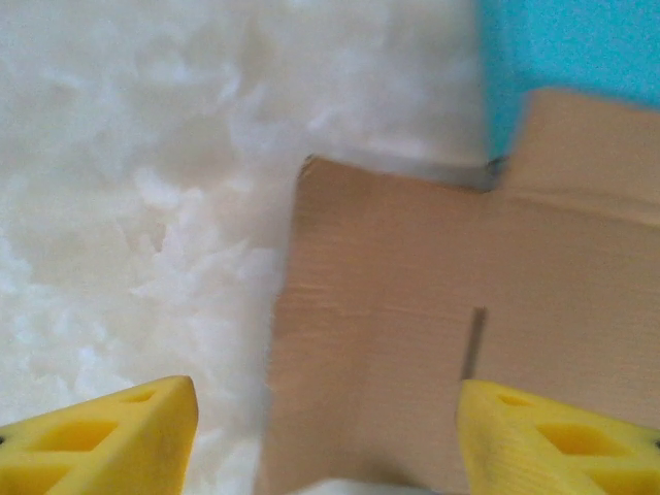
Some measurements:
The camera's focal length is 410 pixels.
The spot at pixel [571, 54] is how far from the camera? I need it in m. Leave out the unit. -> 0.184
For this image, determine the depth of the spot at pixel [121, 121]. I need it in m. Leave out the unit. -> 0.192
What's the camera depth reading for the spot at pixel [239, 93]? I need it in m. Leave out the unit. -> 0.198
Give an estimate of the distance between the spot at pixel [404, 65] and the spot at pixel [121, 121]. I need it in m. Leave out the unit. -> 0.143
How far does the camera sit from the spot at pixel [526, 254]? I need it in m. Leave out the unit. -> 0.211
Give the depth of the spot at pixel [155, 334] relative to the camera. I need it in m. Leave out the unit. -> 0.192
